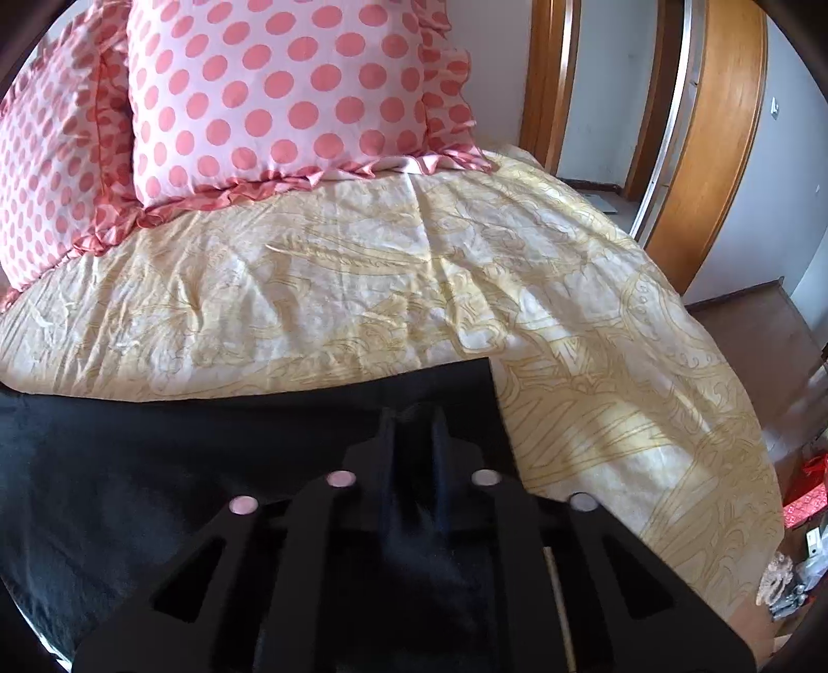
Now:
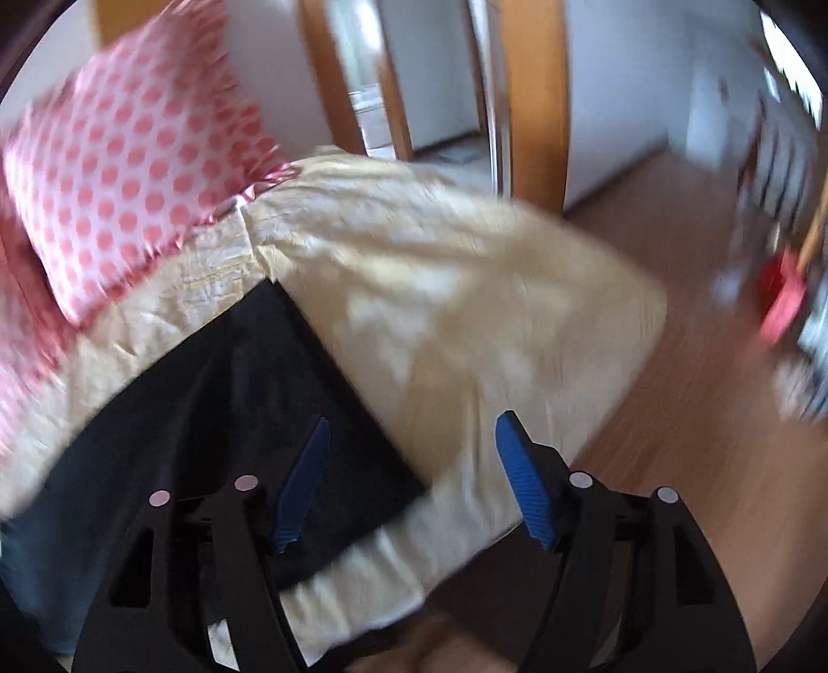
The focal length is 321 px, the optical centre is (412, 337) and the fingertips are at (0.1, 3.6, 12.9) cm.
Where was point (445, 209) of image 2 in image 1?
[680, 347]
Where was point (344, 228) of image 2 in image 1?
[568, 301]
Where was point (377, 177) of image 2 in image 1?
[602, 238]
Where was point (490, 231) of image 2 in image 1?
[720, 413]
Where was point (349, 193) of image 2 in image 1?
[569, 244]
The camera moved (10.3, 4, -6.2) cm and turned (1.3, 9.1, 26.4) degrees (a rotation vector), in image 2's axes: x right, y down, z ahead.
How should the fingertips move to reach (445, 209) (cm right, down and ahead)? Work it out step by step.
In image 1: (680, 347)
Lens distortion: too large to triangulate
Estimated depth ≈ 23.1 cm
Right of the camera ≈ 2.5 cm
Down from the camera ≈ -9.8 cm
From the fingertips = (right, down, depth) - fingertips = (2.5, -9.8, 23.1) - (0.1, 3.6, 12.9) = (2.4, -13.4, 10.2) cm
Would closing now pinch that exact spot? no
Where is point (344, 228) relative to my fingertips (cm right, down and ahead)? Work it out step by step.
In image 1: (568, 301)
Lens distortion: too large to triangulate
Estimated depth ≈ 24.4 cm
Right of the camera ≈ -5.5 cm
Down from the camera ≈ -8.8 cm
From the fingertips = (right, down, depth) - fingertips = (-5.5, -8.8, 24.4) - (0.1, 3.6, 12.9) = (-5.6, -12.4, 11.5) cm
Would closing now pinch that exact spot? no
